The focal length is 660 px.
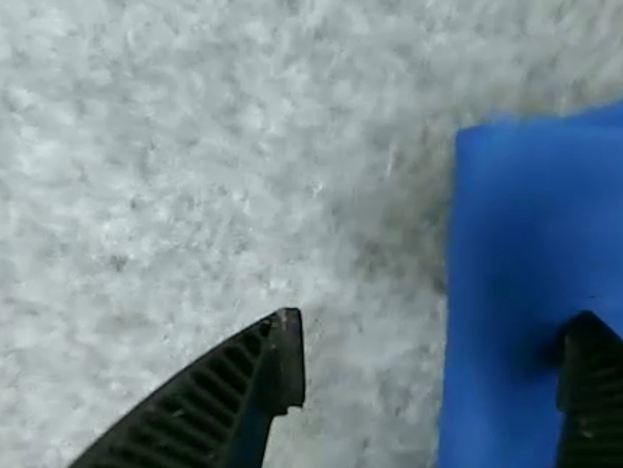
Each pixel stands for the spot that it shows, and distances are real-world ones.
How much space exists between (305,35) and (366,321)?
61mm

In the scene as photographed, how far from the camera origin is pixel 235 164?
127 millimetres

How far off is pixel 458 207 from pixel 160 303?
6.4 cm

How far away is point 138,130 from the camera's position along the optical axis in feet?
0.41

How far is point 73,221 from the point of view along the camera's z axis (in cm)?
13.3

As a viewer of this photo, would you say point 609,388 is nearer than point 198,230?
Yes

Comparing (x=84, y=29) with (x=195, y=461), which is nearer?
(x=195, y=461)

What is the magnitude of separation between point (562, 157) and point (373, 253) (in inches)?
1.61

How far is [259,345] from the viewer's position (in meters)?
0.12

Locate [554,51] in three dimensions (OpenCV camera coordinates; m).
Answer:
(0.044, -0.033, 0.118)

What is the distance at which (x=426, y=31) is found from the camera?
0.382 feet

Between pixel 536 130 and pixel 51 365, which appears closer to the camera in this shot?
pixel 536 130

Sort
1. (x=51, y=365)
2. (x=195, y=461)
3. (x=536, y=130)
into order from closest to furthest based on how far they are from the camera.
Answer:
1. (x=195, y=461)
2. (x=536, y=130)
3. (x=51, y=365)

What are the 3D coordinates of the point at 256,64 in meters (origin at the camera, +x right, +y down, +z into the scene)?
(-0.010, -0.031, 0.119)

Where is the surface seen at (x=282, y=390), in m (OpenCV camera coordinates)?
(-0.005, 0.028, 0.119)

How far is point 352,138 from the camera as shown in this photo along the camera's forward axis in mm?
125

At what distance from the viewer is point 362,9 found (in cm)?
11.5

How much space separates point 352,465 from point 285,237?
2.40 inches

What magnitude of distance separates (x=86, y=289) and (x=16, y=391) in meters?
0.03

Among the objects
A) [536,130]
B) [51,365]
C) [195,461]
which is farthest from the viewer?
[51,365]

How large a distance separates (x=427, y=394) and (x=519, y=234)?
47 mm

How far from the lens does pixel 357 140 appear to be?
125mm

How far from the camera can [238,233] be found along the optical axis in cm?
13.3
